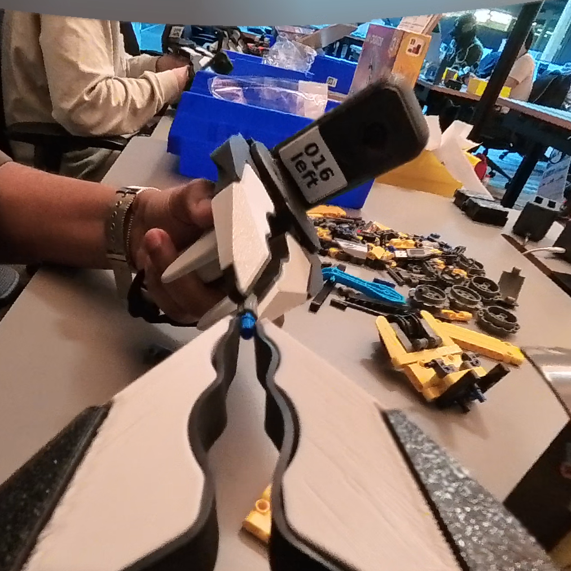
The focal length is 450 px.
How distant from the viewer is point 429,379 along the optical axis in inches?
13.32

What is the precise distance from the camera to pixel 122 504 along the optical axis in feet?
0.221

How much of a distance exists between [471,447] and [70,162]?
1.070m

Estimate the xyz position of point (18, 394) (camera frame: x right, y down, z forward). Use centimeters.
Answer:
(-15.7, 6.5, 24.8)

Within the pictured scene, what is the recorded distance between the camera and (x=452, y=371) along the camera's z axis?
0.328 m

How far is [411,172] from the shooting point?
2.976 feet

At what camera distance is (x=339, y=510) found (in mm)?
69

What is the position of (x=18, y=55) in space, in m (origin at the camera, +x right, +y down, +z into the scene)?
(-0.562, -0.466, 1.014)

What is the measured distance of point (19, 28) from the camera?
0.997 metres

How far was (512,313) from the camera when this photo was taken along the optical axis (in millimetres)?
510

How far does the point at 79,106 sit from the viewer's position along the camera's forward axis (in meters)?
0.918

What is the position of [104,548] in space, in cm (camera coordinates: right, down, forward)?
(-2.7, 3.9, 6.0)

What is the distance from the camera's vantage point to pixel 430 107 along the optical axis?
409.6 cm
